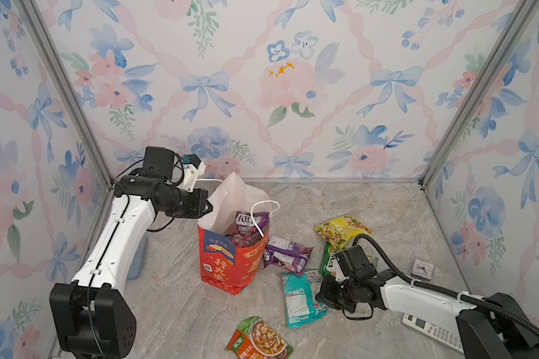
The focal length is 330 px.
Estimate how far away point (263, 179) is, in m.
1.273
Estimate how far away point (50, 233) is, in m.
0.911
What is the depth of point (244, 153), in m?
1.185
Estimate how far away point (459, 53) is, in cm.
90.8
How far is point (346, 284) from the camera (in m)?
0.790
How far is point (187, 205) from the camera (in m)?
0.734
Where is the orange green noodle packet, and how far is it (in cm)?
(263, 351), 83.9 cm
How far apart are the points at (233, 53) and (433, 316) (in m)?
0.799
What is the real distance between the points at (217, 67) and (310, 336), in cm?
78.7
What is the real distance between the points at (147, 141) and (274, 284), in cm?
64.1
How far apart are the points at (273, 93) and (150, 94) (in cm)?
37.3
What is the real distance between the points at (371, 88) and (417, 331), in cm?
70.0
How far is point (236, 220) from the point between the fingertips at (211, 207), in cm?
12.5
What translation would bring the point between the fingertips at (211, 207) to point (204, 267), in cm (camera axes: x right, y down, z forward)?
-2.3, 16.0, 4.9
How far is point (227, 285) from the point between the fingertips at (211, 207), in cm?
24.5
